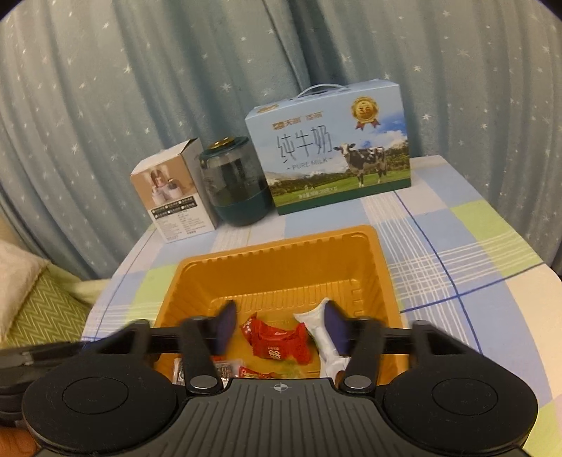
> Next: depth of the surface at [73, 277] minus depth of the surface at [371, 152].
Approx. 57.6 centimeters.
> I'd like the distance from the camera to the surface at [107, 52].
Approx. 45.9 centimeters.
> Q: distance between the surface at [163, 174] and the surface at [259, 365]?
Approx. 39.7 centimeters.
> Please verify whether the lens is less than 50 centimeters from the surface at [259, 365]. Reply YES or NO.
YES.
